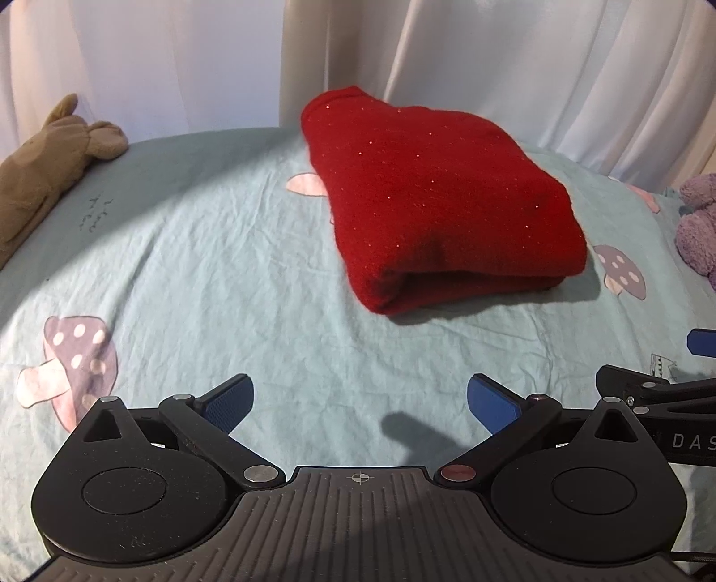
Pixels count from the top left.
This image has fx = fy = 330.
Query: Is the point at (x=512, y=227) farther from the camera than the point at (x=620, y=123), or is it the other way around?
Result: the point at (x=620, y=123)
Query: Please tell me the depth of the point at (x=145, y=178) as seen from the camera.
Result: around 35.6 centimetres
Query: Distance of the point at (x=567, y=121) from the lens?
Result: around 45.6 centimetres
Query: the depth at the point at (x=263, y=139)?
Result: around 41.0 centimetres
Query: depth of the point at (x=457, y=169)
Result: around 22.7 centimetres
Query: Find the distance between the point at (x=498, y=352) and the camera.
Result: around 25.2 centimetres
